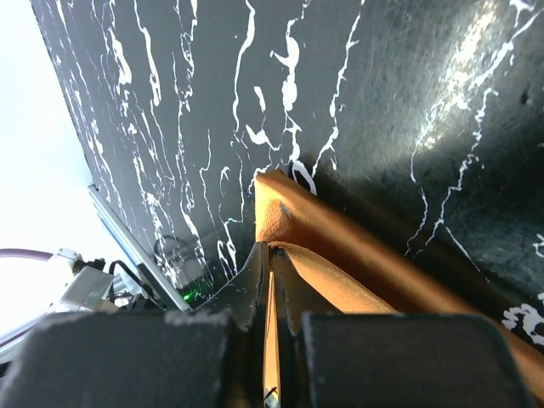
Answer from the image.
additional distance the point at (x=129, y=218) beyond the point at (x=372, y=321): 43.7 centimetres.
the point at (x=37, y=112) distance from lens: 49.8 centimetres.
the point at (x=325, y=201) depth estimate: 14.9 centimetres.
the point at (x=377, y=117) vs the point at (x=113, y=65) nearer: The point at (x=377, y=117).
the point at (x=208, y=177) camera distance: 22.8 centimetres.
